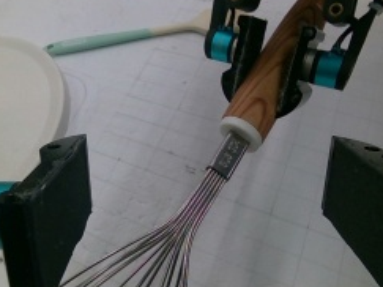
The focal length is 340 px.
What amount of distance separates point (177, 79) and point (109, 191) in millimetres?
114

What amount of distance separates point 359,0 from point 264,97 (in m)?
0.249

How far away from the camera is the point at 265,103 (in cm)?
14.8

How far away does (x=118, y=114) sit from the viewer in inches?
11.18

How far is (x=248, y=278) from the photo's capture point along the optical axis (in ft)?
0.698

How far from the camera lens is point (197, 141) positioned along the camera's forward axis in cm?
26.5

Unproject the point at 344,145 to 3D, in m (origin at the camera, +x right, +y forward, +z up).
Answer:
(0.042, 0.097, -0.001)

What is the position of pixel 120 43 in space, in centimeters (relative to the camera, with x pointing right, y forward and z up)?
(-6.9, 32.7, 9.7)

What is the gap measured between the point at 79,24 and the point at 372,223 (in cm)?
33.8

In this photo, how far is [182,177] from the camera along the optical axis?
25.1cm

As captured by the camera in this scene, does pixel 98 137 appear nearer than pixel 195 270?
No

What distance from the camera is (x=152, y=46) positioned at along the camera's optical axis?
0.322m

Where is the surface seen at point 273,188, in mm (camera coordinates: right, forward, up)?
(57, 241, -31)

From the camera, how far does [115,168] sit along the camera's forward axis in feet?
0.848

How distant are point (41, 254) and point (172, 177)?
7.13 inches

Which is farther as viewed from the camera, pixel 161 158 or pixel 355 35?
pixel 161 158

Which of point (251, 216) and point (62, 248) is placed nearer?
point (62, 248)

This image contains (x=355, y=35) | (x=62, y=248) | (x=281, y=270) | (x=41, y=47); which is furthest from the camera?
(x=41, y=47)

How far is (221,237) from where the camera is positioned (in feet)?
0.743

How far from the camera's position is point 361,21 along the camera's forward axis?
140mm

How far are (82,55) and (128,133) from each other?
105 mm

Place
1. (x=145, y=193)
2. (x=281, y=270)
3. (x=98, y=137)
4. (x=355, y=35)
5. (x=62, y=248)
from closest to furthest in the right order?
1. (x=62, y=248)
2. (x=355, y=35)
3. (x=281, y=270)
4. (x=145, y=193)
5. (x=98, y=137)

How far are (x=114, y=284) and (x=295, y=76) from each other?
16.6 centimetres
